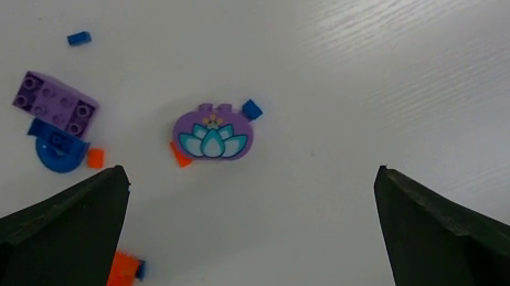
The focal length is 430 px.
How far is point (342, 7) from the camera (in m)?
0.356
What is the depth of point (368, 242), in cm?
38.0
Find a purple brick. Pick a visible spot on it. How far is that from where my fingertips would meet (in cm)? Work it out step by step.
Where the fingertips would meet: pixel (249, 178), depth: about 14.9 cm
Purple brick: pixel (48, 98), depth: about 34.6 cm
Ahead = object depth - fingertip depth = 34.6 - 14.9 = 19.7 cm
Right of the fingertips: about -17.1 cm
Down from the fingertips: about -3.9 cm
Total distance = sqrt(ahead^2 + right^2 + down^2) = sqrt(19.7^2 + (-17.1)^2 + (-3.9)^2) = 26.4 cm
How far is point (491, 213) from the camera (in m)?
0.376
